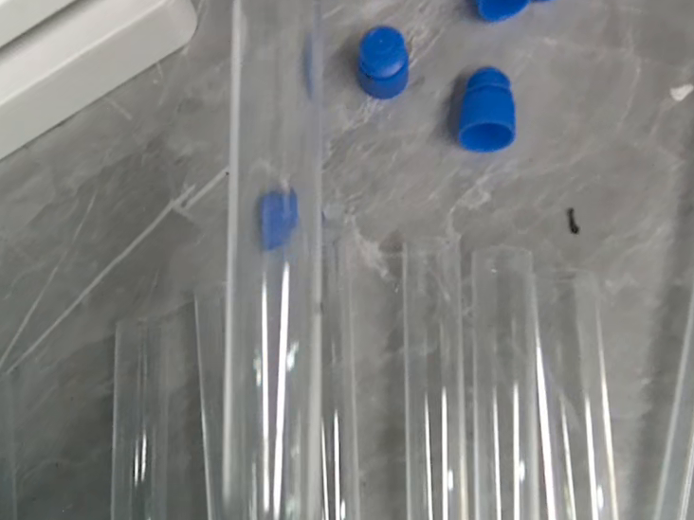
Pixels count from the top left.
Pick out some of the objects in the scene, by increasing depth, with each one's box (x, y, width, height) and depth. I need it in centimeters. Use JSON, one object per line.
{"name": "blue plastic cap", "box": [458, 67, 58, 85], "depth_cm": 17.5}
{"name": "blue plastic cap", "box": [357, 27, 52, 72], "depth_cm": 18.5}

